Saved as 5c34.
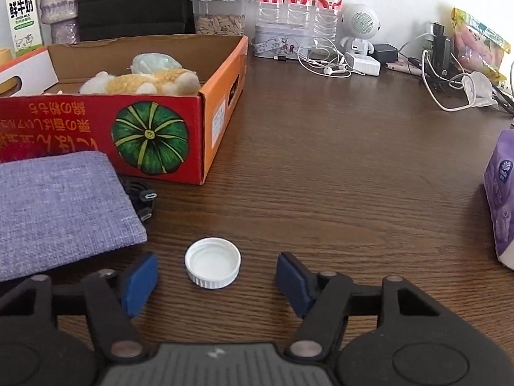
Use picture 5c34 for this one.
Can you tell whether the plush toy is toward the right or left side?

left

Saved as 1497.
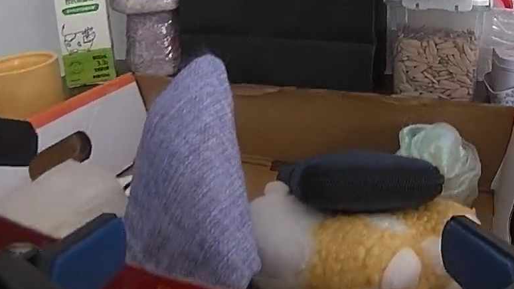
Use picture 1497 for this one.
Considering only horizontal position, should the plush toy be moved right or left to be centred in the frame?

left

